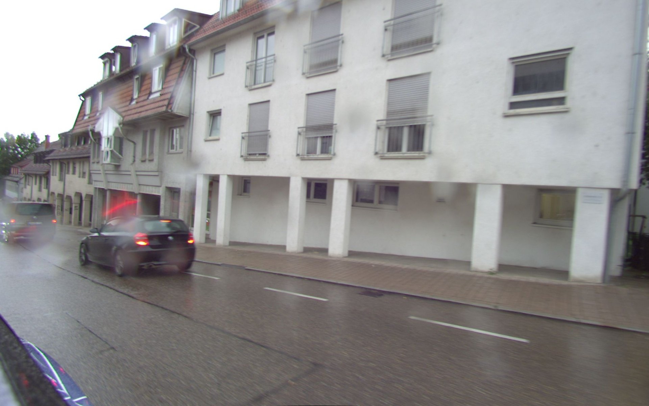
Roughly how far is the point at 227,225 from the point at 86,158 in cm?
2186

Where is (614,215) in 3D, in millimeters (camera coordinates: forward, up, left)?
(6578, -249, -5754)

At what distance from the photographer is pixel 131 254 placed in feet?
22.7

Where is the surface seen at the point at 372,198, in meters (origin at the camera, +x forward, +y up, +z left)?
(11.71, 0.11, -1.85)

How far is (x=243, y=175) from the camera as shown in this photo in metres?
13.6

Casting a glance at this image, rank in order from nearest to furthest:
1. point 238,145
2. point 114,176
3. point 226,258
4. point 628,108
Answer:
point 628,108 < point 226,258 < point 238,145 < point 114,176

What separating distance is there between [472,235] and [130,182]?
64.7ft

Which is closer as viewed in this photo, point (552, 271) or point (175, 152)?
point (552, 271)

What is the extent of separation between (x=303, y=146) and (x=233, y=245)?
20.5 feet

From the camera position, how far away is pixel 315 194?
1380cm

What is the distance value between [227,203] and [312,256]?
5.25 metres

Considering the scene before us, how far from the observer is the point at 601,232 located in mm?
6578

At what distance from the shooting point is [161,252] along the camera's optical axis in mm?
7072

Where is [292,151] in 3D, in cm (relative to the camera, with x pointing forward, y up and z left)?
(1190, 172, 94)

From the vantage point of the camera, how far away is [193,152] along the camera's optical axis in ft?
52.8

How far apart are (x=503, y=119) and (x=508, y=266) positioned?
3718mm

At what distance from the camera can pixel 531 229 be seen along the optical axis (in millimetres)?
8632

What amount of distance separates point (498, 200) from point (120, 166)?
21834mm

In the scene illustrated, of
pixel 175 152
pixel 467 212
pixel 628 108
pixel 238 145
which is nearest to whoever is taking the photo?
pixel 628 108

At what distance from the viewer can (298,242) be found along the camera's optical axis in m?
11.7

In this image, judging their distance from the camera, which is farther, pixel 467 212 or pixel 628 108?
pixel 467 212

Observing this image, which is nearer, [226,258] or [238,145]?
[226,258]

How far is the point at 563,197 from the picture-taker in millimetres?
8478
